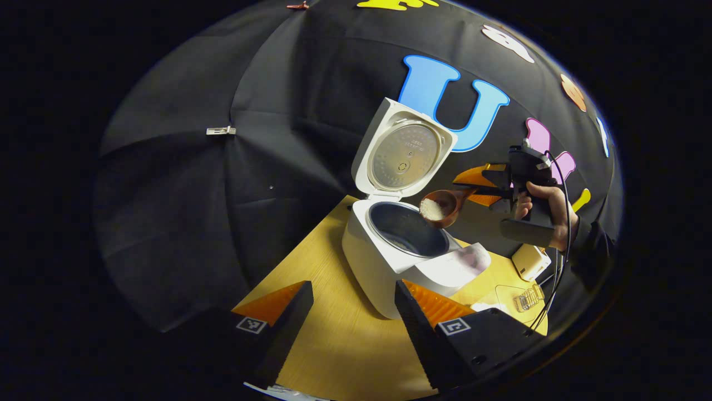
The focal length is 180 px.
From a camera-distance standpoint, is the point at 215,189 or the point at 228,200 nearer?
the point at 215,189

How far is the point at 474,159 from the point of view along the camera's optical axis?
1.467ft

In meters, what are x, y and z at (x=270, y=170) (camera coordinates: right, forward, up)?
(-0.302, 0.573, 0.142)

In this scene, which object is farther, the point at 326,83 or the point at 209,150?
the point at 326,83

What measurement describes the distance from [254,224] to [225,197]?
0.585ft

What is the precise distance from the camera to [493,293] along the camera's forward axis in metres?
0.407

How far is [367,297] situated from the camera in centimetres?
32.6

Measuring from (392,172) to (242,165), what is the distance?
47.5cm

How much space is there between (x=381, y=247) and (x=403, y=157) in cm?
23.7

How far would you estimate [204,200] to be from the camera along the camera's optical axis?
42.0 cm

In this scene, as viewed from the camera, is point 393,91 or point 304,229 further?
point 304,229

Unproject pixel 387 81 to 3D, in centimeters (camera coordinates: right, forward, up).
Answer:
(9.1, 38.0, 39.2)

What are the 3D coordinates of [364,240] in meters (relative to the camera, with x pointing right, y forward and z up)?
(0.016, 0.320, -0.072)

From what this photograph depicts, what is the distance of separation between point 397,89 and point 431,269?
49.6cm

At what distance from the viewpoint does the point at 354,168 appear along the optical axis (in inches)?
14.54

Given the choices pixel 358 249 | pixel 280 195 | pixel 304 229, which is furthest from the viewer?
pixel 304 229

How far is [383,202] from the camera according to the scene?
0.431m

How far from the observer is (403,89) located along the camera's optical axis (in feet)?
1.262

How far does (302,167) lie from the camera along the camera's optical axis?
0.619 meters

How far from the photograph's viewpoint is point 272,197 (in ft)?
2.128

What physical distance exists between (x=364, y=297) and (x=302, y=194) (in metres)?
0.511

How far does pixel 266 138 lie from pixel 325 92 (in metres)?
0.253

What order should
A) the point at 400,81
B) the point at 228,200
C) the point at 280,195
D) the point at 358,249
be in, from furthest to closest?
the point at 280,195 → the point at 228,200 → the point at 400,81 → the point at 358,249
